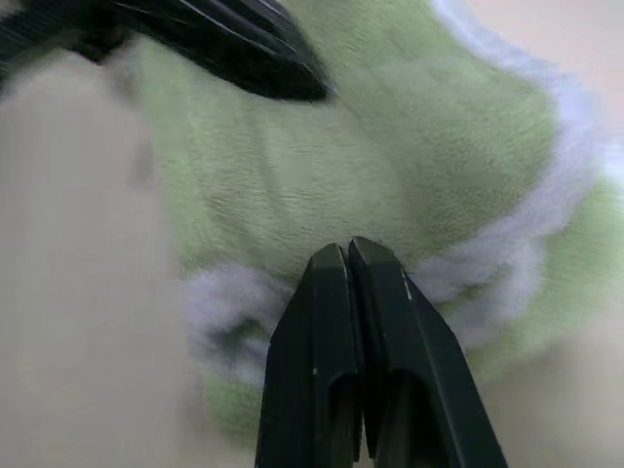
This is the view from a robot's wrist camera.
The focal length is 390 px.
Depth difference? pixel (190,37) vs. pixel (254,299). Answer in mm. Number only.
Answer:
22
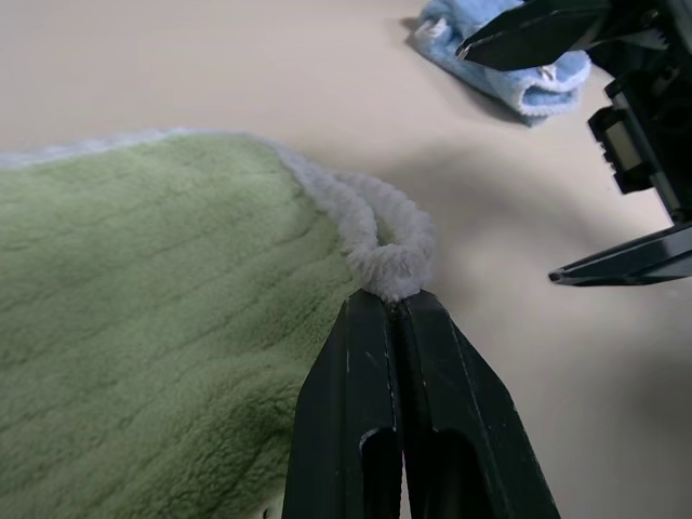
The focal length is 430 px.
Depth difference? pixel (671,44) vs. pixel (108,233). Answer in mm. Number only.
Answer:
25
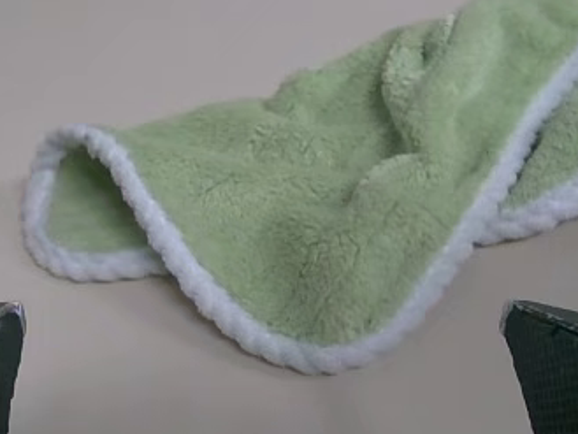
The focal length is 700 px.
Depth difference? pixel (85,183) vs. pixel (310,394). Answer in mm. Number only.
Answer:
65
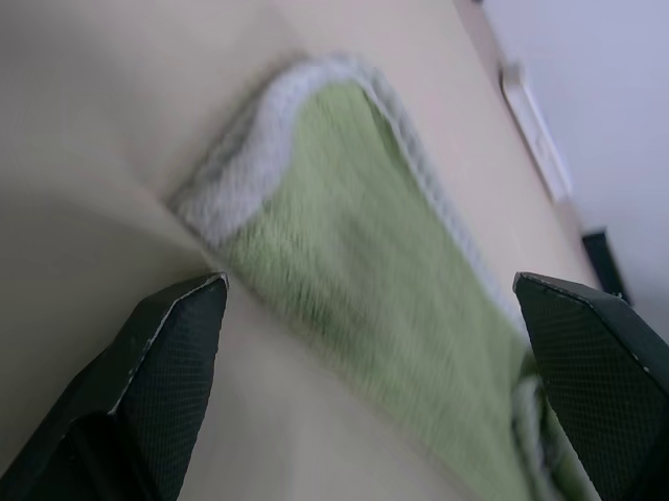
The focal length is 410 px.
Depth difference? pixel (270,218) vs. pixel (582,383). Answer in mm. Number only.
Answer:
35
